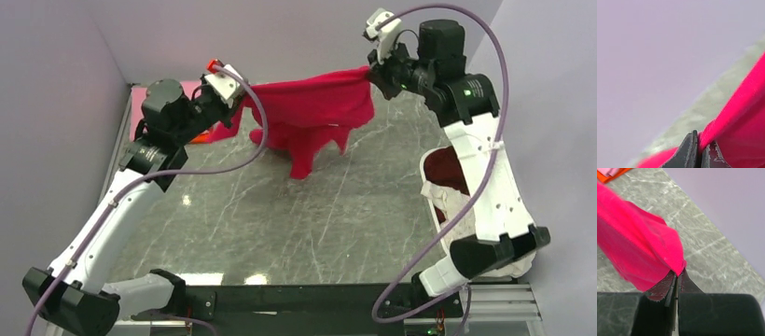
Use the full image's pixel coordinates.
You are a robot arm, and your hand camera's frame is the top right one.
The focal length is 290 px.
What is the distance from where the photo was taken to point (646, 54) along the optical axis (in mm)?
596

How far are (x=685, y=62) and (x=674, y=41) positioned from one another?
0.062m

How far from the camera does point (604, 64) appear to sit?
55.4 centimetres

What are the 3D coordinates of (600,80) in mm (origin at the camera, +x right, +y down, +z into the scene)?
(-147, -5, 562)

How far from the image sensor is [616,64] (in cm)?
56.7

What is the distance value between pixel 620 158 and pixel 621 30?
288mm

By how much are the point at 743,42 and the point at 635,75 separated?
1.003ft

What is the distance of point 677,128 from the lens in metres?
0.677

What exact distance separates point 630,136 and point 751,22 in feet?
1.327

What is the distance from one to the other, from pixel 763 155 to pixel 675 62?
0.482 meters

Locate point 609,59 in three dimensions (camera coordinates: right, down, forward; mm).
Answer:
(-128, -45, 556)

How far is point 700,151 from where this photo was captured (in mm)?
120

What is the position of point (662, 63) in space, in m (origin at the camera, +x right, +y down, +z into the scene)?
(-0.037, -0.042, 0.627)

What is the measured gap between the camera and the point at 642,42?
58.0 cm

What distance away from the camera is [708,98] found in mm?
697

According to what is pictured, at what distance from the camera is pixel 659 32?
59.5cm

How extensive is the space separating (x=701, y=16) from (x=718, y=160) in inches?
22.07

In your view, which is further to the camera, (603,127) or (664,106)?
(664,106)

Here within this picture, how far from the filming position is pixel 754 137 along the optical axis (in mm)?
163

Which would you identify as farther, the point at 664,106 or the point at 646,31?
the point at 664,106
